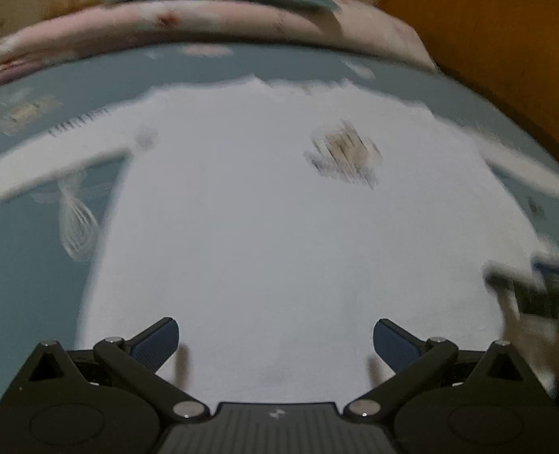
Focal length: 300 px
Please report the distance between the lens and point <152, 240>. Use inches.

8.0

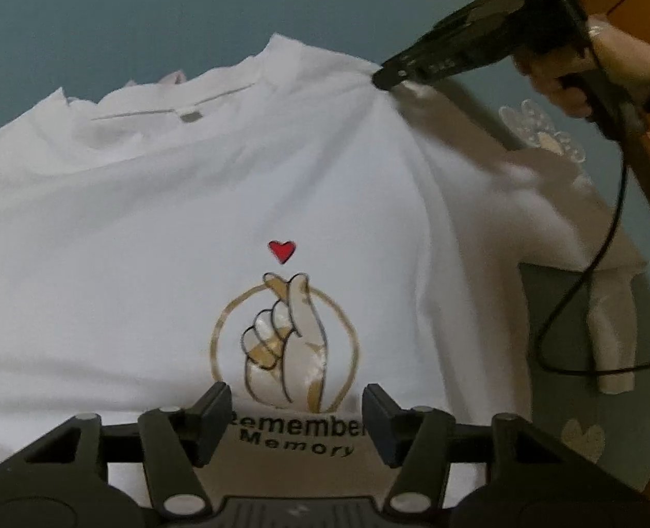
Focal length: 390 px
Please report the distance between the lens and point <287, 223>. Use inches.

9.8

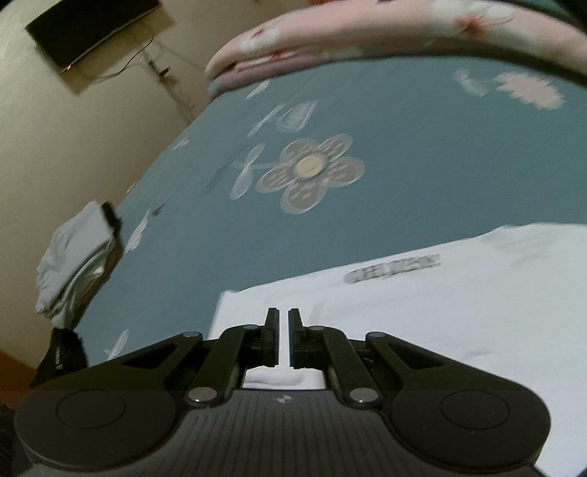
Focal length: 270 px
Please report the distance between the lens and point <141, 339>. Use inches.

15.5

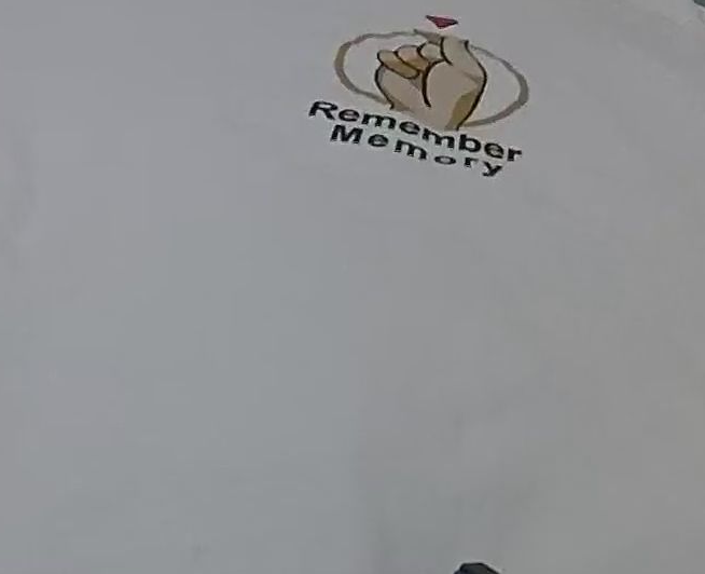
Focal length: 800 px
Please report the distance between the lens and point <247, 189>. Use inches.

9.3

